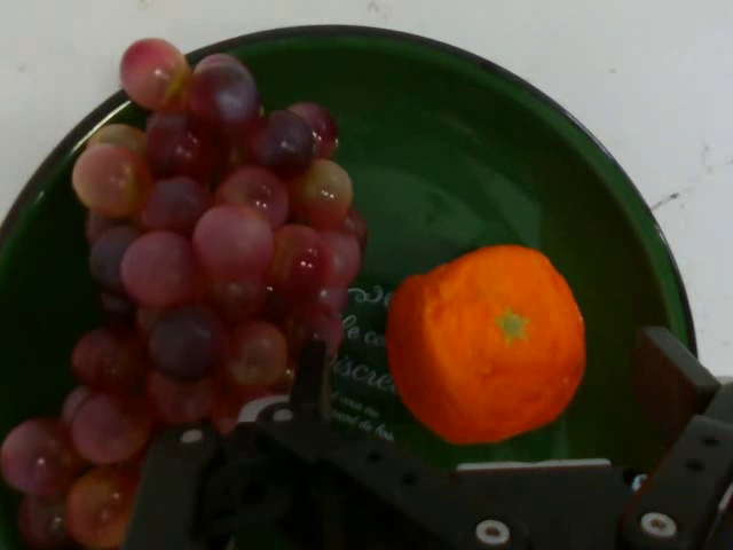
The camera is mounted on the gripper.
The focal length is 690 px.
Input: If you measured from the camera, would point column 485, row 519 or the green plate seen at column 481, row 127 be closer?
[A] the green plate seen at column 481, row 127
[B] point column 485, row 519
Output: B
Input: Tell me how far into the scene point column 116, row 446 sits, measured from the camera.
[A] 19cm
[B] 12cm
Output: A
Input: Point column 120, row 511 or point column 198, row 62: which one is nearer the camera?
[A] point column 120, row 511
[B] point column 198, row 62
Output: A
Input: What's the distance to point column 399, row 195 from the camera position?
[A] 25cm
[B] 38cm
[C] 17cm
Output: A
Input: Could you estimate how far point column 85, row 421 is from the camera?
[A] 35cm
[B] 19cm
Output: B
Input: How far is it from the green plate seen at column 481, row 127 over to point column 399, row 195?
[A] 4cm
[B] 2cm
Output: A
